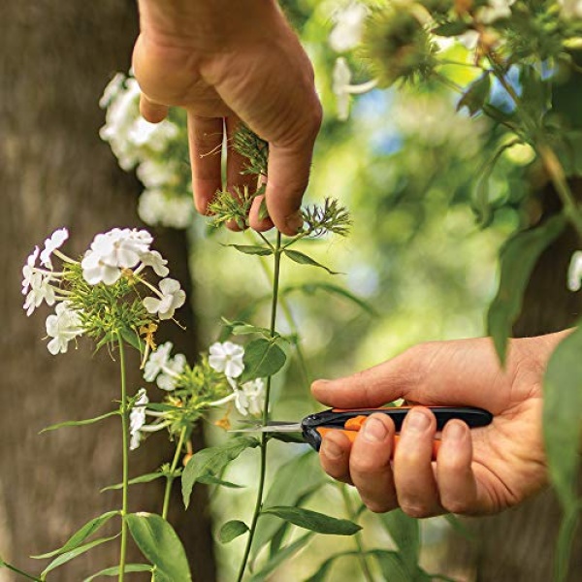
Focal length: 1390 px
[request] What distance separates the slender branch at [266, 412] from the garden shears at [360, 417] in millimeters?
[reply] 59
[request] Which sits in front relative to the camera, the garden shears at [360, 417] or the green leaf at [518, 278]?
[reply] green leaf
[request] Estimate the distance between the camera and the flower cluster at [92, 286]. Give it in millimeters.
[reply] 831
